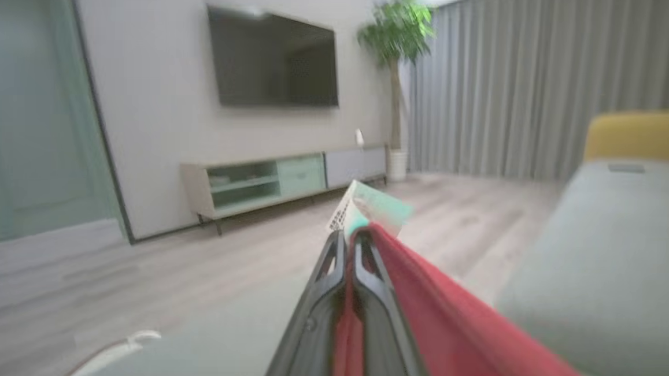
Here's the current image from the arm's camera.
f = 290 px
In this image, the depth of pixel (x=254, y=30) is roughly 2.3 metres.
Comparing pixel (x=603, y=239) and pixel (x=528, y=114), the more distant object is pixel (x=528, y=114).
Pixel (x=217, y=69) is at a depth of 2.1 metres.
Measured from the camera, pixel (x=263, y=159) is 2.1 metres away.
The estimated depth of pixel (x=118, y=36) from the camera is 1.8 metres.
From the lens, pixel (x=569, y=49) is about 2.7 metres away.
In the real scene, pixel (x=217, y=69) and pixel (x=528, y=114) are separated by 3.1 metres, point to point.
